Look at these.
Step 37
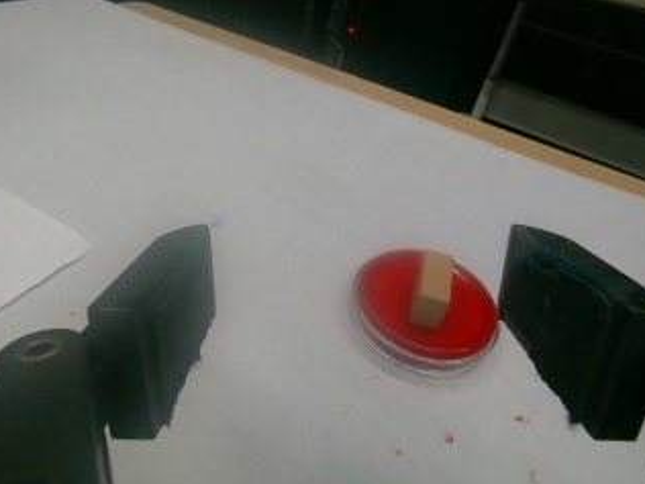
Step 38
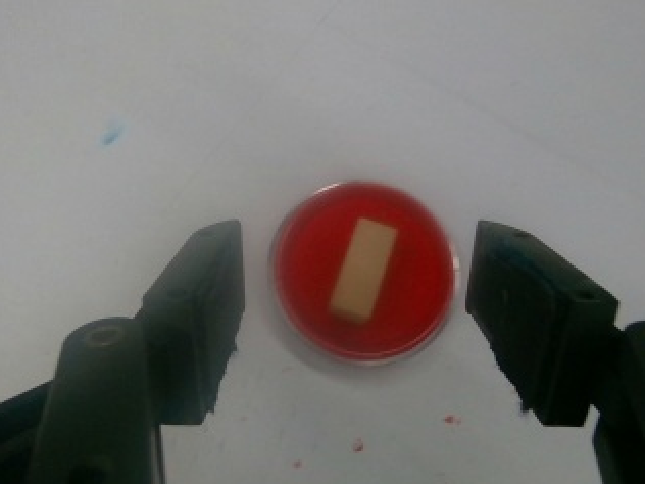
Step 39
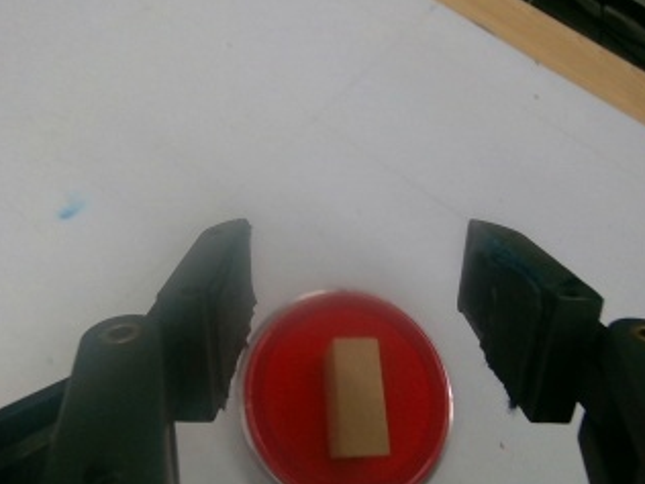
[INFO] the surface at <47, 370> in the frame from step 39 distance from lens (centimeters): 15.8
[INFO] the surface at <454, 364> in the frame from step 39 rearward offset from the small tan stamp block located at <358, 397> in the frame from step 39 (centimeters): 5.2
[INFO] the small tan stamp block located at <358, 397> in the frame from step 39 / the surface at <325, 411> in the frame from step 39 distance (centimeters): 2.4
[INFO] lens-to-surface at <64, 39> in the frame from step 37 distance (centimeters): 47.0
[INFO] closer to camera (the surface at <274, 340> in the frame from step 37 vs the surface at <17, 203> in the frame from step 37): surface at <274, 340> in the frame from step 37
